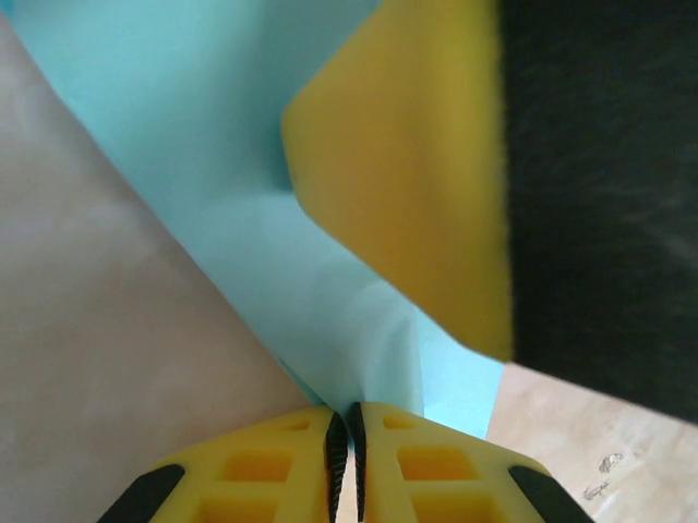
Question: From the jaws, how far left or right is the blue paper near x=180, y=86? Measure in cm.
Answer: 2.6 centimeters left or so.

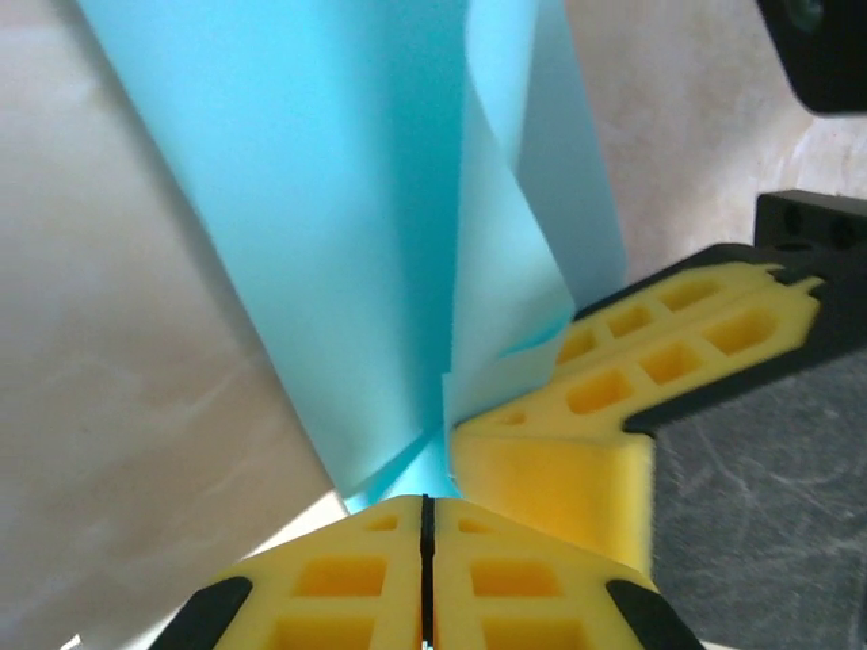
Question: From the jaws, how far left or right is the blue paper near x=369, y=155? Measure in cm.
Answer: 1.1 centimeters left or so.

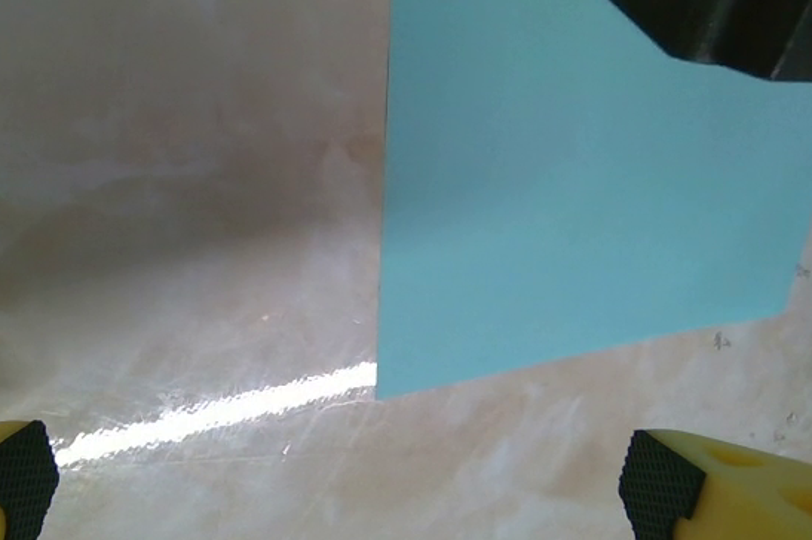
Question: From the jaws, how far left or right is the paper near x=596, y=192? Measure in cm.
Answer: 7.5 centimeters right or so.

